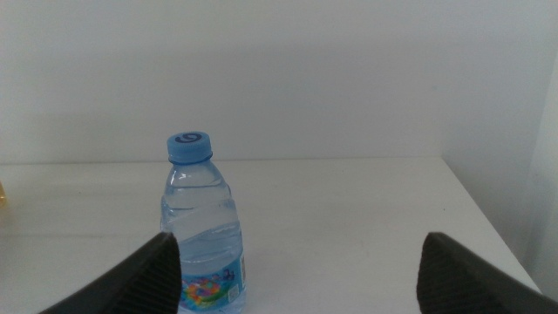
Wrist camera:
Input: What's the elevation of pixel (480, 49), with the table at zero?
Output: 169 mm.
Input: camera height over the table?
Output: 261 mm.
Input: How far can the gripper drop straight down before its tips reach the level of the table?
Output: 185 mm.
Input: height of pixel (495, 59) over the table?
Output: 153 mm.
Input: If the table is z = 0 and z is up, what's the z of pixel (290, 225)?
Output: 0 mm.
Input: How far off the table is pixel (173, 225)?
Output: 96 mm.
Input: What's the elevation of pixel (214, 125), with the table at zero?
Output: 62 mm.
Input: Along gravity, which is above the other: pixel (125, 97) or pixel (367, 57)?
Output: Pixel (367, 57).
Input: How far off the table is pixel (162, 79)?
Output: 139 mm.
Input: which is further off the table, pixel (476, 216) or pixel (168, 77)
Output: Pixel (168, 77).
